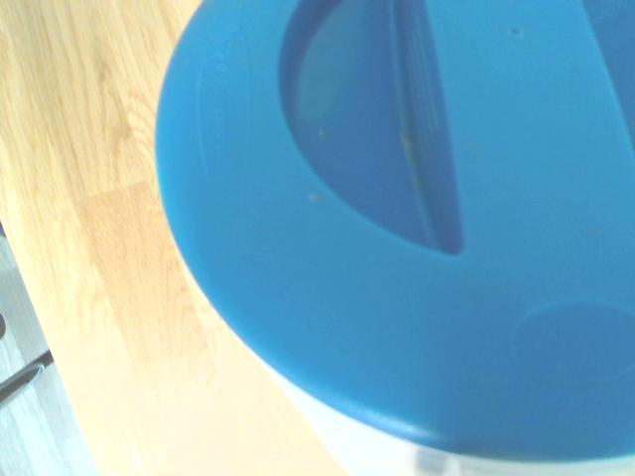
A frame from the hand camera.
The depth at the spot at (137, 247) is 16.3 inches.
Seen from the camera, the spot at (87, 225) lies at a depth of 16.3 inches.
The direct distance between the spot at (87, 225) and the spot at (10, 196) works out to 2.1 inches.
Seen from the camera, the spot at (255, 461) lies at a depth of 17.1 inches.
The spot at (10, 196) appears at a camera distance of 16.2 inches.
The distance from the camera to the spot at (65, 436) is 46.1 inches.
